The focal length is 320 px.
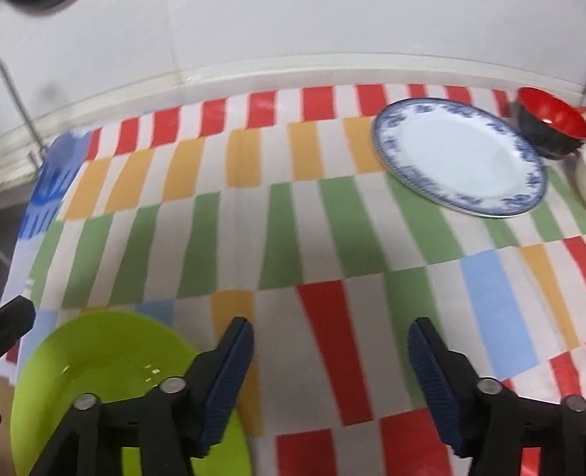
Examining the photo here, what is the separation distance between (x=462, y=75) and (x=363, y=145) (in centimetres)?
22.9

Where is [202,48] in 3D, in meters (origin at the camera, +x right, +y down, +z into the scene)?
(-0.131, -0.257, 0.372)

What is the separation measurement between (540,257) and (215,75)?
45.9 centimetres

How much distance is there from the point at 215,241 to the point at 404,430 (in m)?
0.21

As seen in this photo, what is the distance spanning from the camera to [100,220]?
0.31 metres

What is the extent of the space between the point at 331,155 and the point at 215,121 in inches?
6.55

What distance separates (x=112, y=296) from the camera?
25.2 cm

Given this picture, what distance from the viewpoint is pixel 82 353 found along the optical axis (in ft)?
0.68

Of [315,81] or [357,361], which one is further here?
[315,81]

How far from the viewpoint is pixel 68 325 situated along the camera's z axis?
0.21 meters

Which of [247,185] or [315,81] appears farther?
[315,81]

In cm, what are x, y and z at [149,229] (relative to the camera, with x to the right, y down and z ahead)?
(-14.3, -0.8, 29.6)

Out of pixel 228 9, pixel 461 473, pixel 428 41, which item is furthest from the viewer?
pixel 428 41

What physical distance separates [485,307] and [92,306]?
338 mm

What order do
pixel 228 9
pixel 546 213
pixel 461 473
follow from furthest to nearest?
1. pixel 228 9
2. pixel 546 213
3. pixel 461 473

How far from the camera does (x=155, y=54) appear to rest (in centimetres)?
36.9

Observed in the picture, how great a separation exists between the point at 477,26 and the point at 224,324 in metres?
0.50

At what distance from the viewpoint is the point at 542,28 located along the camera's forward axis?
311 mm

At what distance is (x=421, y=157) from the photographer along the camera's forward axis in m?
0.32

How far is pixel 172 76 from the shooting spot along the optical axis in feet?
1.31

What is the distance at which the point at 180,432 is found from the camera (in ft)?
0.20

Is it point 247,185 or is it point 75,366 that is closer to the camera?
point 75,366

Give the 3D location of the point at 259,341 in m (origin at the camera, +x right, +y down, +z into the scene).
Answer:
(-0.025, 0.074, 0.222)
